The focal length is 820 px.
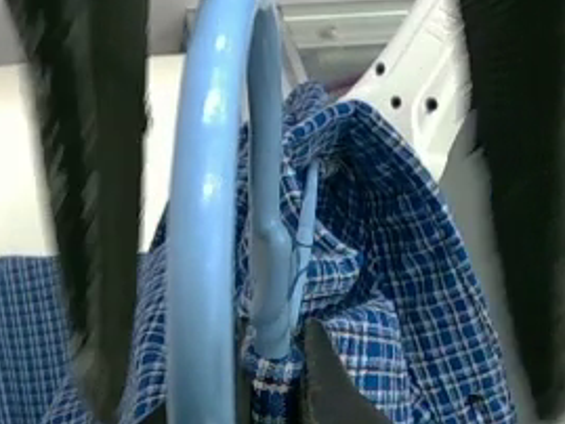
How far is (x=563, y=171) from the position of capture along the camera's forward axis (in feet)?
0.269

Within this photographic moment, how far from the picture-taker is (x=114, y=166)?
0.087m

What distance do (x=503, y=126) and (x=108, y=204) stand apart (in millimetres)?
48

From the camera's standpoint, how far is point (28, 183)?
23.96 inches

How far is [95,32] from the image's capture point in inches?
3.21

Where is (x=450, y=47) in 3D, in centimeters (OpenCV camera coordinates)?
(8.9, -8.8, 44.1)

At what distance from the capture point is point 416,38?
0.447 metres

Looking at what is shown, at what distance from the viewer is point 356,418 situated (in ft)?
0.319

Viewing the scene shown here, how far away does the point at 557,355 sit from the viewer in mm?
84

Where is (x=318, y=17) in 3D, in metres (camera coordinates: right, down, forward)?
(0.033, -0.183, 0.781)

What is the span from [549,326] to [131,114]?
5.1cm

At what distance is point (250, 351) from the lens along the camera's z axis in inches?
4.97
